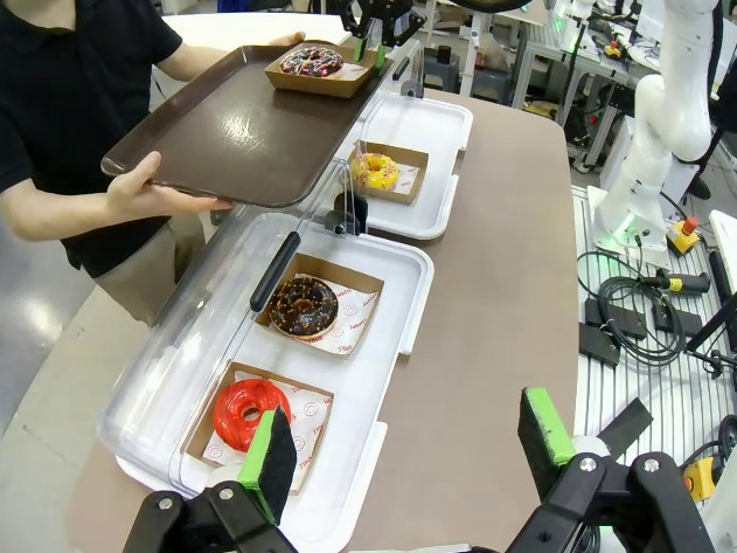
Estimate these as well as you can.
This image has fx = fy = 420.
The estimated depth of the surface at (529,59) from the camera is 2030 mm.
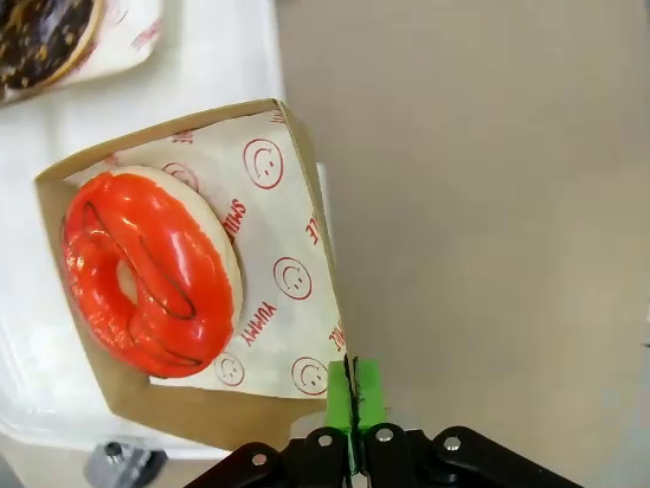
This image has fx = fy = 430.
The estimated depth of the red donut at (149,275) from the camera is 146 mm.
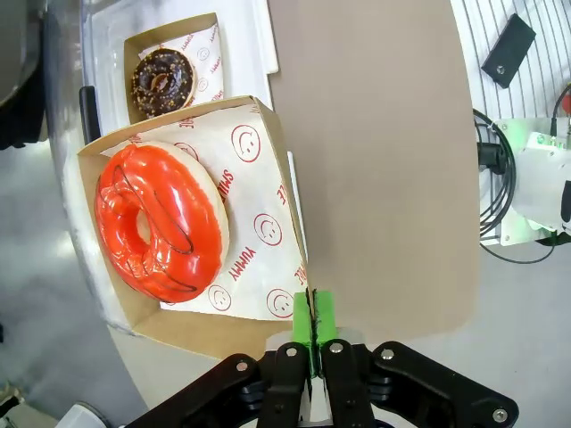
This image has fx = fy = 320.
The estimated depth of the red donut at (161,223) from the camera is 146 mm.
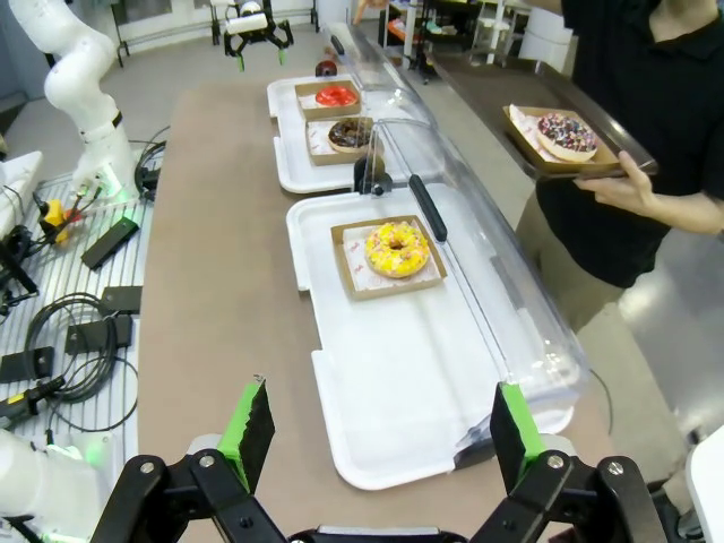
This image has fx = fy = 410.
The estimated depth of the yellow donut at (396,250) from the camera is 596 mm.
